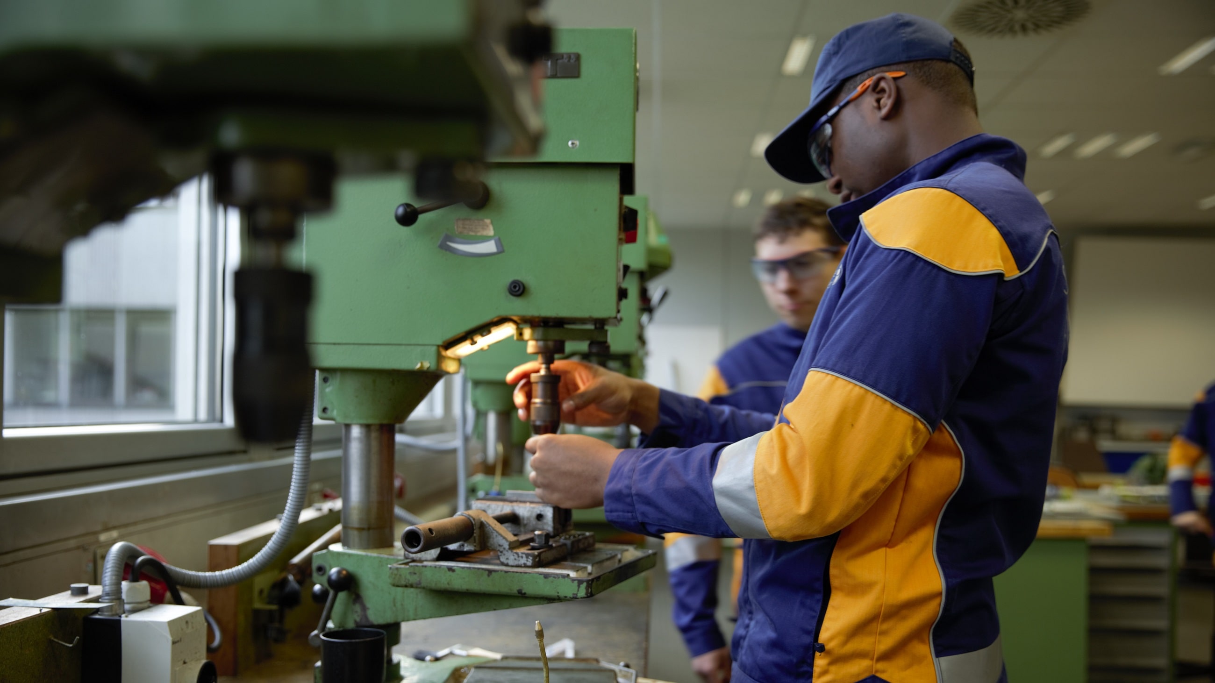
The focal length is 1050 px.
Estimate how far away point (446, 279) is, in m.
1.363
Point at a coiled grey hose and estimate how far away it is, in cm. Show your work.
Position in the image: (232, 572)
Opposite edges: (106, 611), (310, 468)
Apparent size = sqrt((310 - 106)^2 + (611 - 468)^2) = 249 px
True size: about 33.8 cm
Distance = focal length * true size / apparent size = 1050 * 33.8 / 249 = 142.5 cm
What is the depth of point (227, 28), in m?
0.661
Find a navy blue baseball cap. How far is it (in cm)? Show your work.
Position in the image: (848, 65)
Opposite edges: (766, 157), (933, 21)
Apparent size = sqrt((933 - 766)^2 + (157 - 21)^2) = 215 px
True size: about 27.7 cm
Distance = focal length * true size / apparent size = 1050 * 27.7 / 215 = 135.3 cm
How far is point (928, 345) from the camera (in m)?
1.110
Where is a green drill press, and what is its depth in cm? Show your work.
Position in the image: (463, 311)
Opposite edges: (390, 637), (555, 34)
Apparent size = sqrt((555 - 390)^2 + (637 - 34)^2) = 625 px
True size: about 81.3 cm
Distance = focal length * true size / apparent size = 1050 * 81.3 / 625 = 136.6 cm
